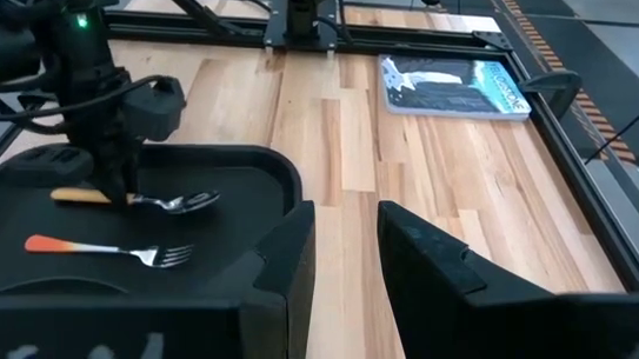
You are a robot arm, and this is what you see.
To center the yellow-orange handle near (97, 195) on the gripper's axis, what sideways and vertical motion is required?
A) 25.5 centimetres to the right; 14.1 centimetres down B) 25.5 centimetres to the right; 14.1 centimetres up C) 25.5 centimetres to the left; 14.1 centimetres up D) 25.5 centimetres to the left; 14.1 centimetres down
D
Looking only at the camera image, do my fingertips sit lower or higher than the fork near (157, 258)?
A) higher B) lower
A
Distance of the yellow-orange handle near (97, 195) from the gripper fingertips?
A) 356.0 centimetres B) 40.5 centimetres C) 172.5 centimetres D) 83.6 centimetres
B
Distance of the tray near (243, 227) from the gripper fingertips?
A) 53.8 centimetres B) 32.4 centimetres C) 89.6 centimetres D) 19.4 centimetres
B
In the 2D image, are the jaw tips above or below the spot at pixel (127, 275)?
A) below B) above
B
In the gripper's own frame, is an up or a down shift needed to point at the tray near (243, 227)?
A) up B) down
B
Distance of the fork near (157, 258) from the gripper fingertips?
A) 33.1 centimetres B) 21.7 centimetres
A
